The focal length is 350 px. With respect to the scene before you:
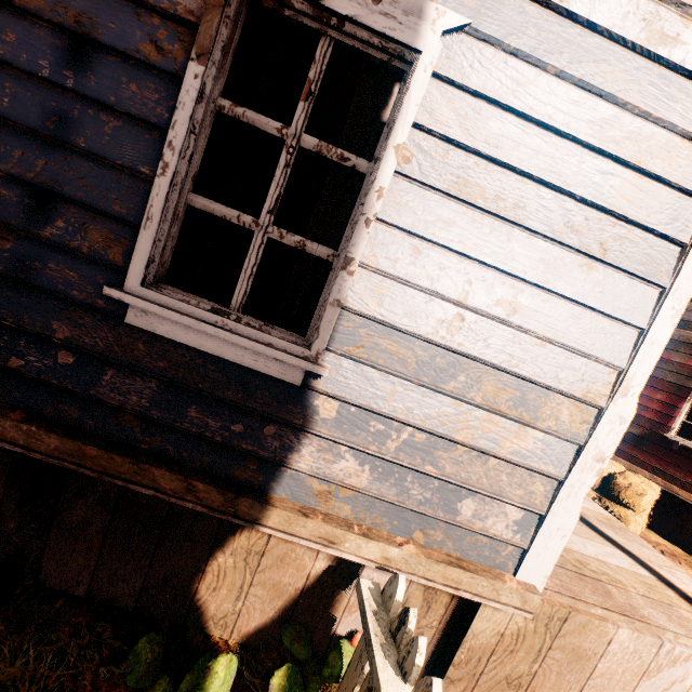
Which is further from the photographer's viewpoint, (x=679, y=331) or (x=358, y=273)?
(x=679, y=331)

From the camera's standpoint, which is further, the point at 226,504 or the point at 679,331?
the point at 679,331

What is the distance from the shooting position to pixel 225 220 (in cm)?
173

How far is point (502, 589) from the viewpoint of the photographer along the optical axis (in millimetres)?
1799

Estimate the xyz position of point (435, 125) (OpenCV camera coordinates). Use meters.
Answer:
(0.39, -0.97, 1.52)

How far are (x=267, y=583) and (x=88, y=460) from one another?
1.19m

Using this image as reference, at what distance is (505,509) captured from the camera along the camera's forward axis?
185 centimetres

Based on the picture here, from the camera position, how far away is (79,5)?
1.42 meters

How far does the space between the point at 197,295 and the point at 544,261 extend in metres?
1.68

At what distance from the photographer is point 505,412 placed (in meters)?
1.74

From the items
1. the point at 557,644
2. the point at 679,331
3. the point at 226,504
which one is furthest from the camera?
the point at 679,331

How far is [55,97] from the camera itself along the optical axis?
1472 mm

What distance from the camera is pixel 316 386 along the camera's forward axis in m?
1.69

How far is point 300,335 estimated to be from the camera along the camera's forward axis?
1.72m

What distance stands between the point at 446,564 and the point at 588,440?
3.16 ft

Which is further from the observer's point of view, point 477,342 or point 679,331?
point 679,331

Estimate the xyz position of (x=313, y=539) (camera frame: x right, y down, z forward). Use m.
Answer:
(-0.16, 0.96, 1.72)

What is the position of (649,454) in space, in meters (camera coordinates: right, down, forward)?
(6.28, 2.25, 7.16)

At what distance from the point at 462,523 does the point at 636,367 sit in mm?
1177

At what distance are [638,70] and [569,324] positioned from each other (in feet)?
3.72

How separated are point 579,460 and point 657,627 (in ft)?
4.16

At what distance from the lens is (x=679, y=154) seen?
1577 millimetres

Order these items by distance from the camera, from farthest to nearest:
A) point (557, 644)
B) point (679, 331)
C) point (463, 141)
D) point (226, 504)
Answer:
point (679, 331) > point (557, 644) > point (226, 504) > point (463, 141)
